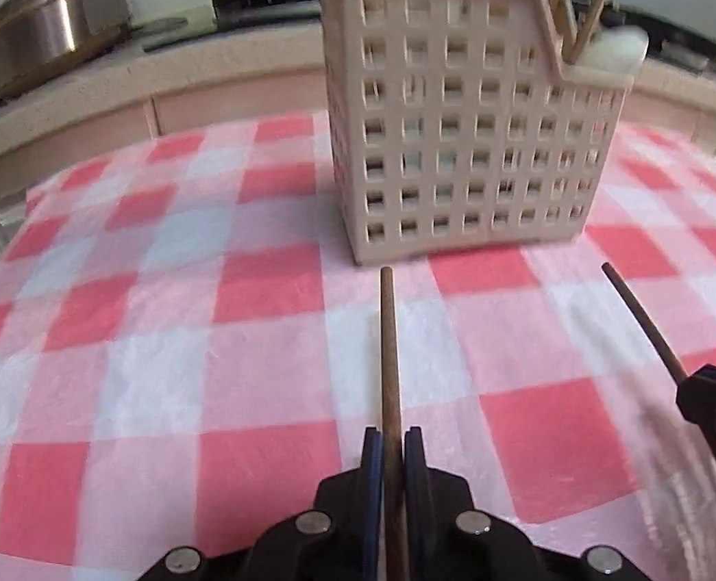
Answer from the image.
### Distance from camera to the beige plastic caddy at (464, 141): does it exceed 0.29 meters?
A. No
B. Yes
A

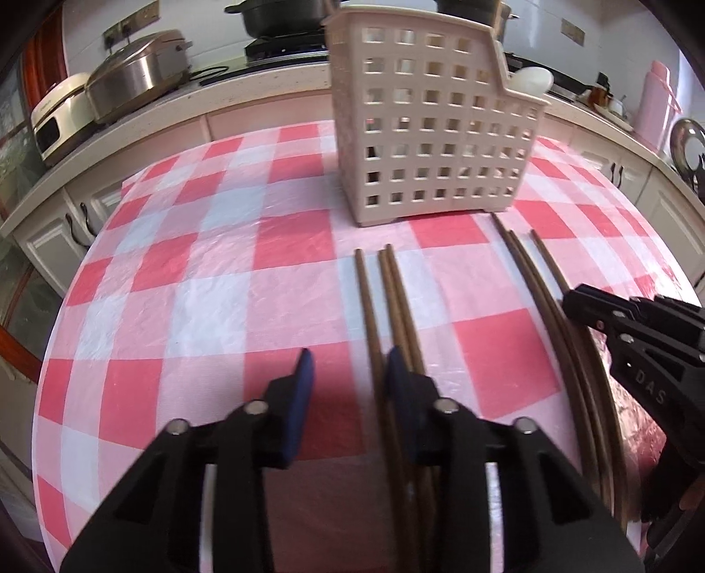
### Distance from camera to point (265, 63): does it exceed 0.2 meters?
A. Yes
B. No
A

